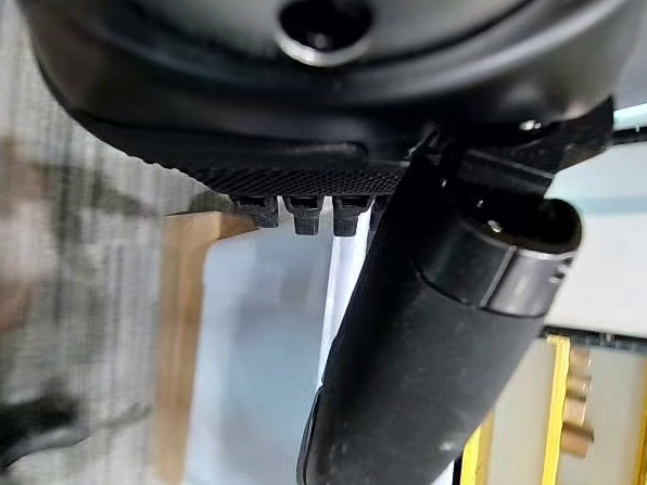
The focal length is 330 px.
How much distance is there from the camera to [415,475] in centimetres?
7.7

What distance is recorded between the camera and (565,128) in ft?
0.167

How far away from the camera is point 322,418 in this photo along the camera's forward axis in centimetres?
8.3

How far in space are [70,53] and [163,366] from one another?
0.612 meters

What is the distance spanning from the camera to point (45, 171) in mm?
463

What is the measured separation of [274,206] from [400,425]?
0.318ft

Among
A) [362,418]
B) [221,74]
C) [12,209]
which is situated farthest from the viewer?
[12,209]

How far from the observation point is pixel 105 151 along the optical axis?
0.516 metres

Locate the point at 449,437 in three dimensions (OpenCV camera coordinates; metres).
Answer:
(0.029, 0.044, 0.072)

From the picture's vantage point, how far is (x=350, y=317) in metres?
0.075

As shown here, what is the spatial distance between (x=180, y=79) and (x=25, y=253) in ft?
1.807

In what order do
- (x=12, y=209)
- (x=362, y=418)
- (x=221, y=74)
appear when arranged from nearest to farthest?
(x=221, y=74)
(x=362, y=418)
(x=12, y=209)

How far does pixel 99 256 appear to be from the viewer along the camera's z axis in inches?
20.26

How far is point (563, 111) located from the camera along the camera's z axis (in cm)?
4.9

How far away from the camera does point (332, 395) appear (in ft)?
0.260

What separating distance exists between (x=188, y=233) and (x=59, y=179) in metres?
0.180

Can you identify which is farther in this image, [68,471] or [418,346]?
[68,471]

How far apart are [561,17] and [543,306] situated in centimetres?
4.5

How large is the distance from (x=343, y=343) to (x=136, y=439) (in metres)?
0.663

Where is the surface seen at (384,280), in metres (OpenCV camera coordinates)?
(0.012, 0.008, 0.065)

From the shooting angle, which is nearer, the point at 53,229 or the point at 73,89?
the point at 73,89

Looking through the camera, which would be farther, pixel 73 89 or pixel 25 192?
pixel 25 192

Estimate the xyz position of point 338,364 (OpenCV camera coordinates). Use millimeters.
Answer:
(4, 29, 77)
